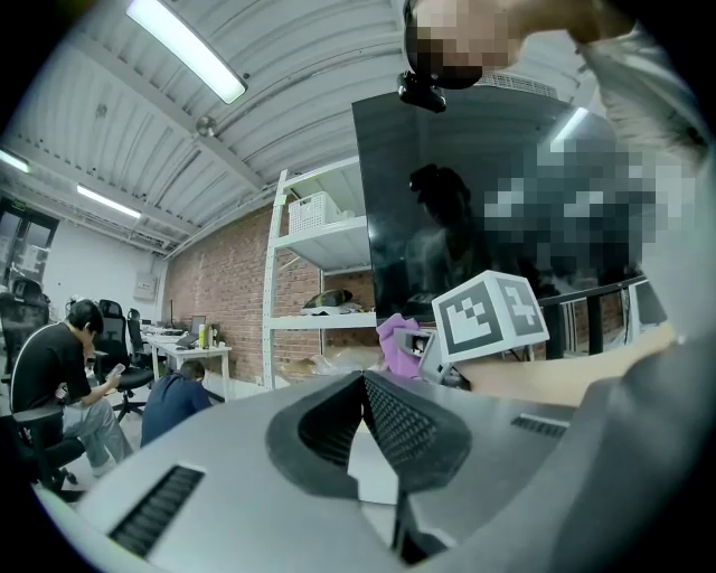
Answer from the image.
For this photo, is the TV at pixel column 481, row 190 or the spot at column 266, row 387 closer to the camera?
The TV at pixel column 481, row 190

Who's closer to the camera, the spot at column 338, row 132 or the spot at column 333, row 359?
The spot at column 333, row 359

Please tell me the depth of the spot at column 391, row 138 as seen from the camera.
Around 13.1 in

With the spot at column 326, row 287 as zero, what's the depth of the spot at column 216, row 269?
Around 23.6 in

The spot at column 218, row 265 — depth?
Around 79.1 in

